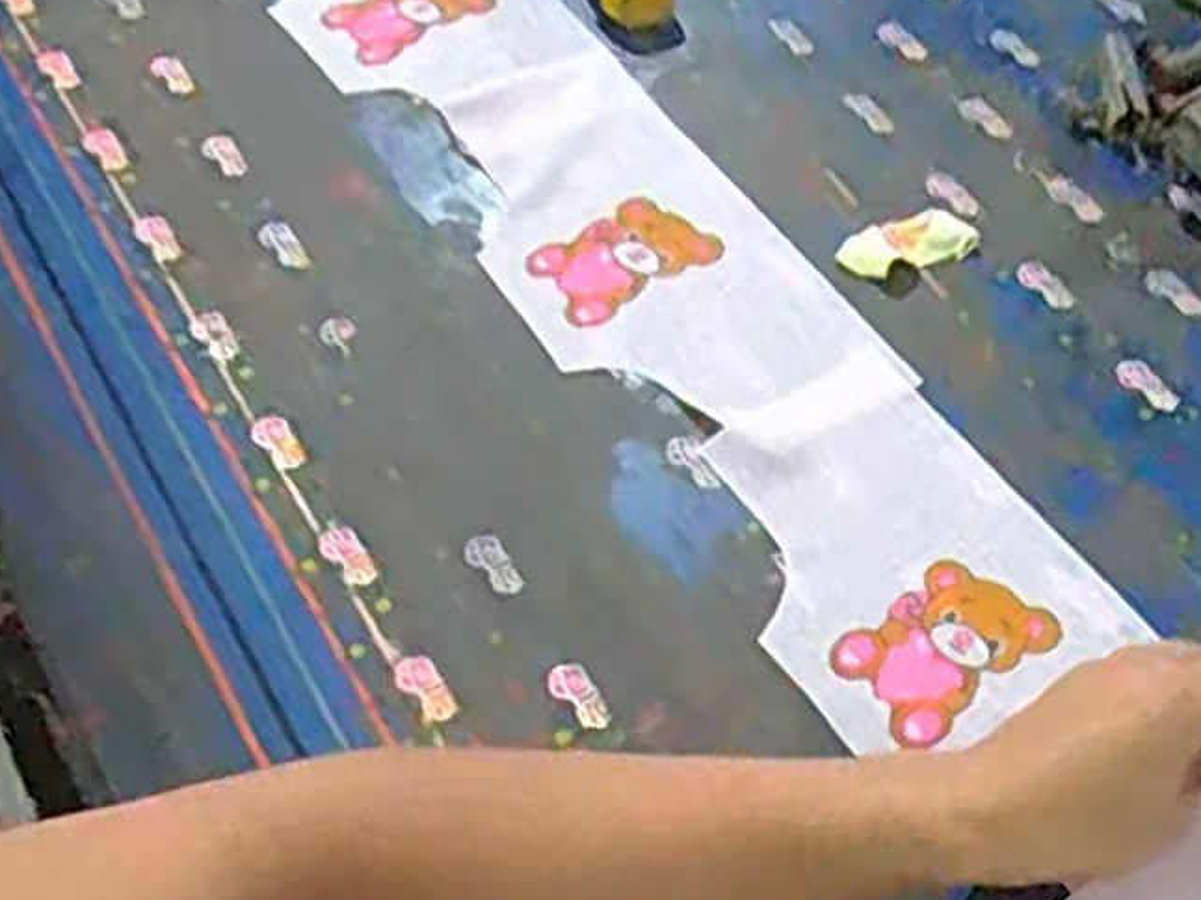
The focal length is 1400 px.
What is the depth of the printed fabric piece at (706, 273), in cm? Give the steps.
Opposite edges: (469, 89), (806, 439)
Real span ≈ 24.5 cm
Span in pixels = √((806 − 469)² + (439 − 89)²) = 486 px
Depth = focal length × real span ÷ span in pixels = 1400 × 24.5 ÷ 486 = 70.6 cm
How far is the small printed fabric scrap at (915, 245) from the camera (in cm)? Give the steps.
Opposite edges: (837, 264), (973, 226)
Real span ≈ 7.2 cm
Span in pixels = √((973 − 837)² + (264 − 226)²) = 141 px
Depth = focal length × real span ÷ span in pixels = 1400 × 7.2 ÷ 141 = 71.5 cm
